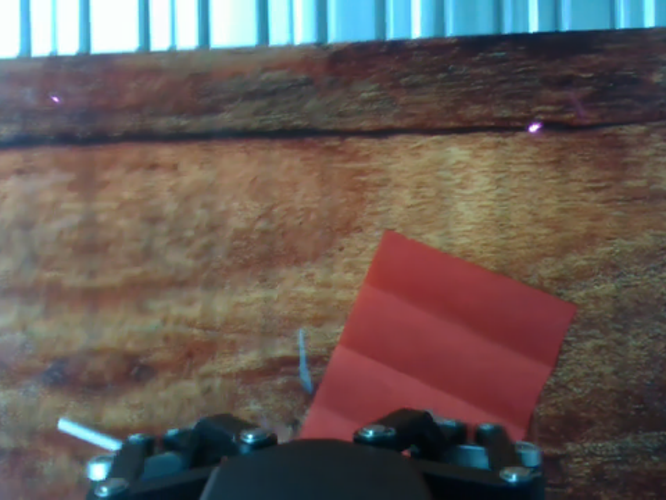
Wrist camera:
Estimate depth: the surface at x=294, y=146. 42 centimeters
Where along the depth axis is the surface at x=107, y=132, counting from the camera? 42 centimeters
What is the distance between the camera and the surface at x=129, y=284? 42 centimeters
